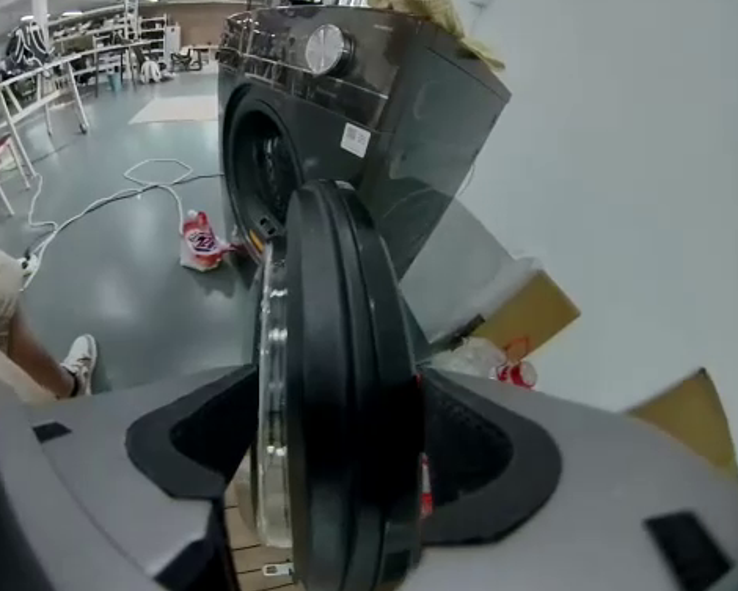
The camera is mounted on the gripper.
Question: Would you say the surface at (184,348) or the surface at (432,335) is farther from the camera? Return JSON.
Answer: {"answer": "surface at (432,335)"}

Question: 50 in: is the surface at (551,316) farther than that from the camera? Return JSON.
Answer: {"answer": false}

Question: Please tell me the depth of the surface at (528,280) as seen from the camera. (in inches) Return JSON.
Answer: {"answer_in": 28.8}

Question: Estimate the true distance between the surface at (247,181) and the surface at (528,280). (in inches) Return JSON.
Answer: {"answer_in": 37.8}

